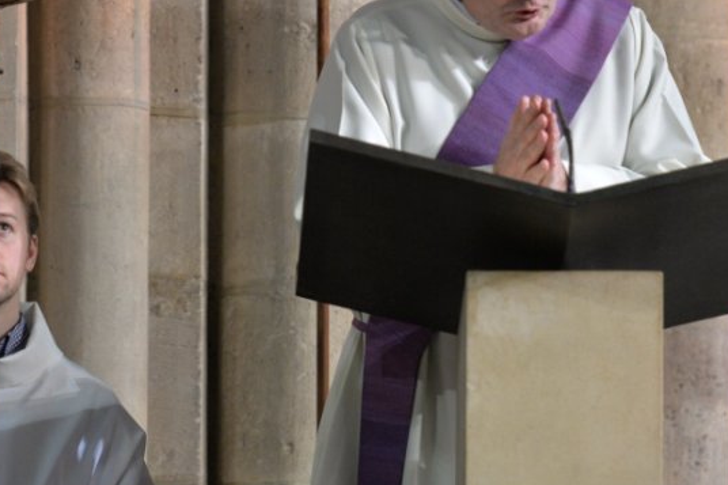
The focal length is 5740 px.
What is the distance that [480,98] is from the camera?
8676 millimetres

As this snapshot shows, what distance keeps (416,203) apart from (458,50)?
1767 mm

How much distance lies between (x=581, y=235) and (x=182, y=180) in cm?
494

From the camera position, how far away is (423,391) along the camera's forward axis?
333 inches

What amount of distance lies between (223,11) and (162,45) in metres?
0.22

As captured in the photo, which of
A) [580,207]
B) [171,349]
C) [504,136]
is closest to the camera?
[580,207]

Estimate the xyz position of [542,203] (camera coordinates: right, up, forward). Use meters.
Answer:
(0.22, 0.05, 7.11)

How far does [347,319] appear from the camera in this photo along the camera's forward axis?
1234 centimetres

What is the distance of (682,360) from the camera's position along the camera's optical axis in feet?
47.8

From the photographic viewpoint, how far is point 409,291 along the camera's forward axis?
25.2 feet

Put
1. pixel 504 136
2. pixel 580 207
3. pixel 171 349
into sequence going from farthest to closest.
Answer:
pixel 171 349, pixel 504 136, pixel 580 207

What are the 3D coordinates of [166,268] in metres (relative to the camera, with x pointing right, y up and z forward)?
(-0.42, -0.05, 12.12)

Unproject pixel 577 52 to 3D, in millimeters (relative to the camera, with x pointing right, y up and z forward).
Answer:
(330, 294, 8865)

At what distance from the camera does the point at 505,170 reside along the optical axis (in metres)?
7.88

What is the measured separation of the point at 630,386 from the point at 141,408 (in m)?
4.23

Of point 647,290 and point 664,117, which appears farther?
point 664,117

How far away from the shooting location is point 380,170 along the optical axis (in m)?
7.13

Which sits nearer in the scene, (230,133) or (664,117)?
(664,117)

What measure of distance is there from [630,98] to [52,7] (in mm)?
2595

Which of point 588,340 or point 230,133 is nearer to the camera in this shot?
point 588,340

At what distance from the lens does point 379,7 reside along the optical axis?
905 centimetres

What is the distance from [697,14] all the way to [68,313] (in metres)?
4.14
